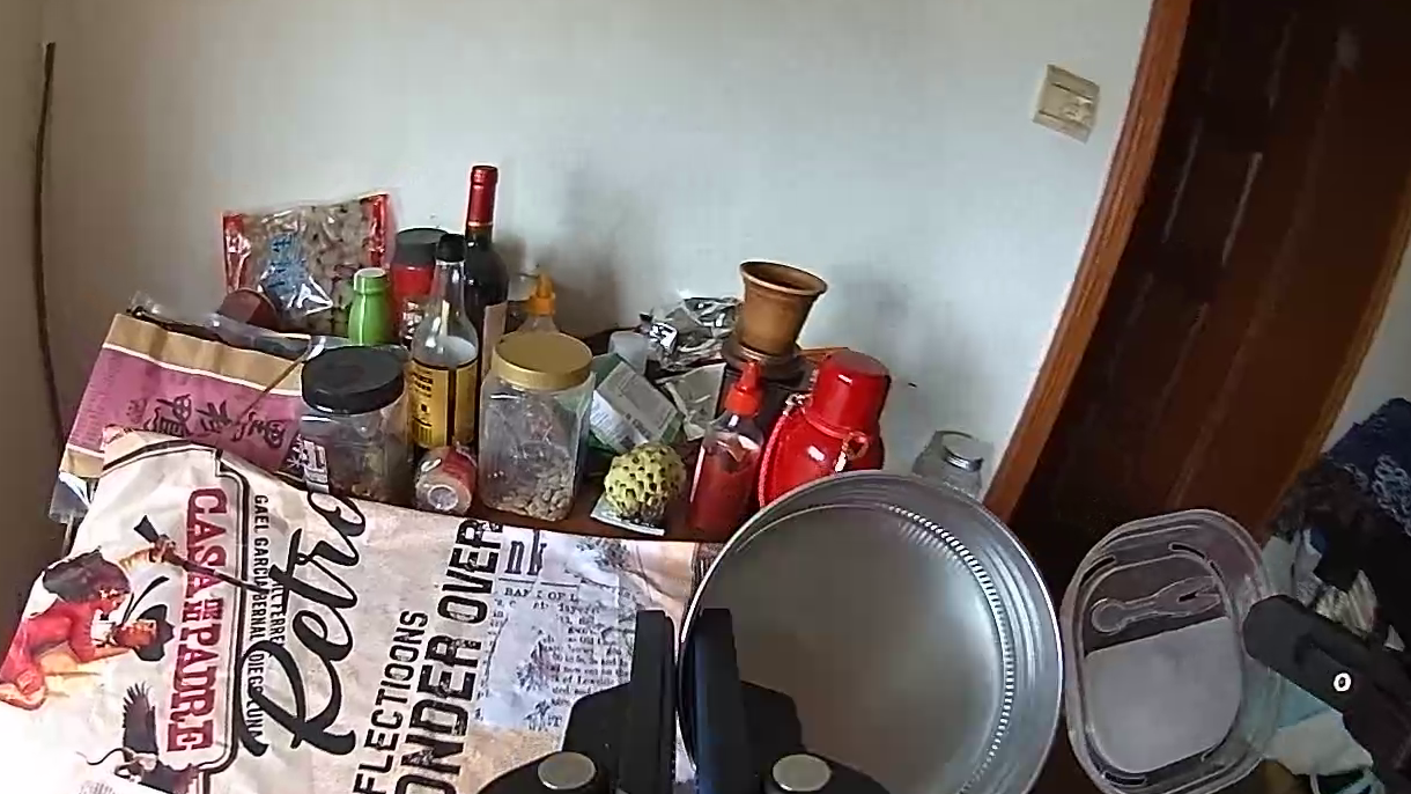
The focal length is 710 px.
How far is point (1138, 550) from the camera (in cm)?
15.9
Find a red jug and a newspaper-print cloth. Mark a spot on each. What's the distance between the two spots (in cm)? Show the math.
Red jug: at (824, 431), depth ≈ 60.0 cm
Newspaper-print cloth: at (238, 660), depth ≈ 44.1 cm
Offset across the image ≈ 48.6 cm
Depth offset = 60.0 - 44.1 = 15.9 cm
Distance = √(offset across the image² + depth offset²) = √(48.6² + 15.9²) = 51.1 cm
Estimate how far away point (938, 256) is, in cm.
87.1
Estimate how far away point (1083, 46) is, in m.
0.707
